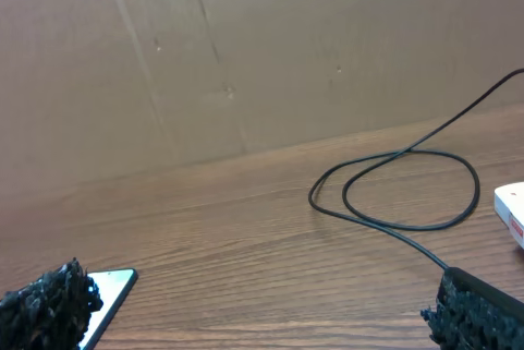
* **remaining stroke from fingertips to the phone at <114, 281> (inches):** 9
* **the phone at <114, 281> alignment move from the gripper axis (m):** 0.18 left, 0.23 down
